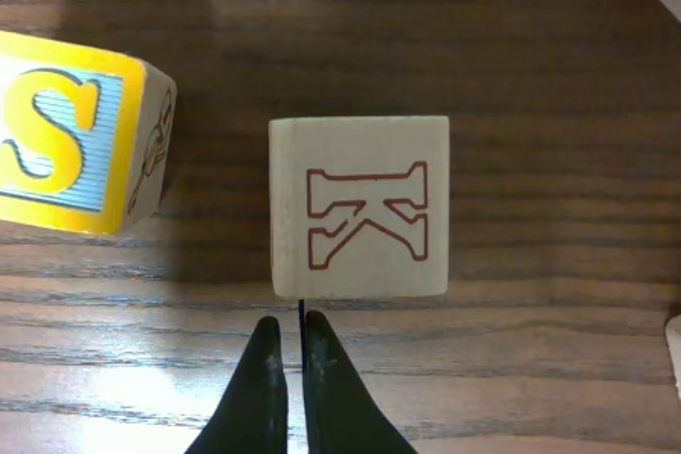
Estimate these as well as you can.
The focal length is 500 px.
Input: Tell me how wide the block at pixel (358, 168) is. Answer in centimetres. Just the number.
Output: 2.9
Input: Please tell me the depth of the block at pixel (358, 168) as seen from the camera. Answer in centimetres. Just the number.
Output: 8.1
